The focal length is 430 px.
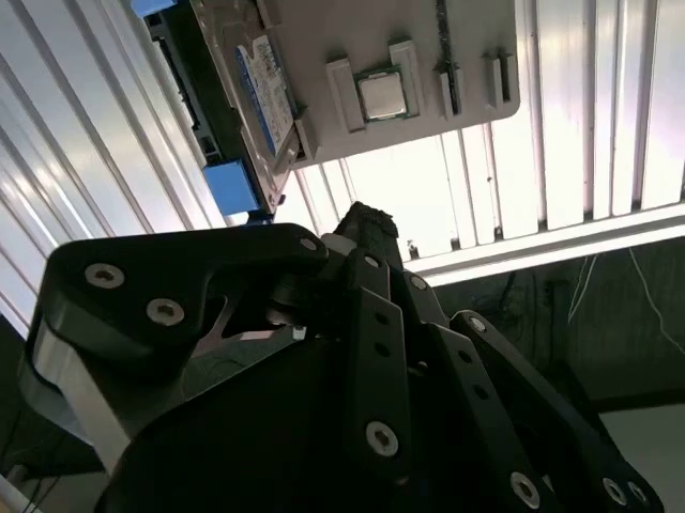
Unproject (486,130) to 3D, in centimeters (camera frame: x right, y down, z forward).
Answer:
(11.9, -10.1, 34.7)

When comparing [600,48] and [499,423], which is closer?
[499,423]

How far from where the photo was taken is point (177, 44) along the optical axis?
0.178 m

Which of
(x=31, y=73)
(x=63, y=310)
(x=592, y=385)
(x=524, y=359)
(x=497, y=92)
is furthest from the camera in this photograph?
(x=592, y=385)

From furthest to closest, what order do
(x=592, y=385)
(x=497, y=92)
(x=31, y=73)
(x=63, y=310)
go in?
(x=592, y=385)
(x=31, y=73)
(x=497, y=92)
(x=63, y=310)

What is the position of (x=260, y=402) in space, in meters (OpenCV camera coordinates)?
(-0.014, 0.025, 0.071)

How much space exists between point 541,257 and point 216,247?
377 millimetres

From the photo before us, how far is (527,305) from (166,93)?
1.401 meters

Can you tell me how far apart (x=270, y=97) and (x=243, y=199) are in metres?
0.082

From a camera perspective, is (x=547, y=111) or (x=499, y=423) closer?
(x=499, y=423)

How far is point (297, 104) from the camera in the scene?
13.01 inches

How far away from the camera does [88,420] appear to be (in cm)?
7.1

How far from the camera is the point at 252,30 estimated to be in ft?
0.811

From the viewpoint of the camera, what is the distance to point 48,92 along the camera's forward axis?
342mm

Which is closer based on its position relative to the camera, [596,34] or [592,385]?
[596,34]

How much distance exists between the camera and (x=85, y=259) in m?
0.076

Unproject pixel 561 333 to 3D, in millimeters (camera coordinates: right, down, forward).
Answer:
(795, 291, 1519)

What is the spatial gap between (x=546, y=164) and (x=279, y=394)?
1.158ft

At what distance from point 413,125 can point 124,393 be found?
12.14 inches

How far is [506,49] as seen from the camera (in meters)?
0.307

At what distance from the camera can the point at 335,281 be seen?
11.5 centimetres

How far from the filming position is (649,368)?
5.298 ft

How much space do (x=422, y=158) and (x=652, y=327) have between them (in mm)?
1581
